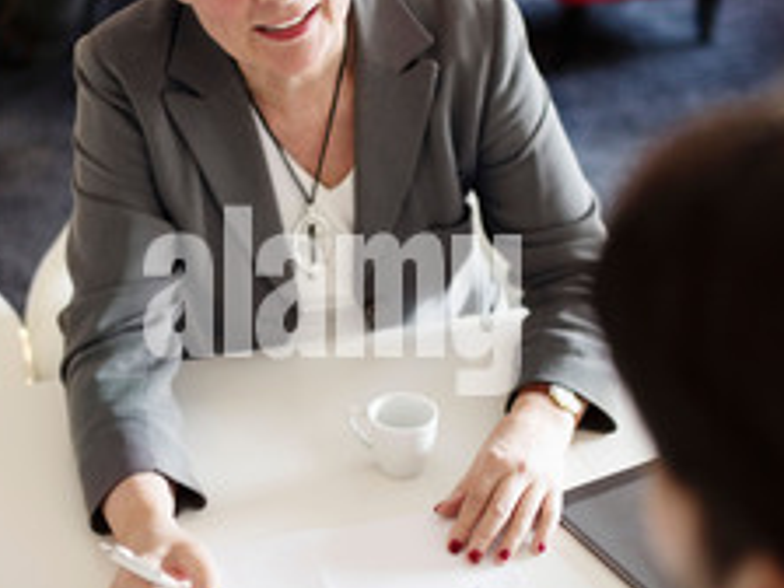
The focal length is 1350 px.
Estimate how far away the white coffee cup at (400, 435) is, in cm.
131.1
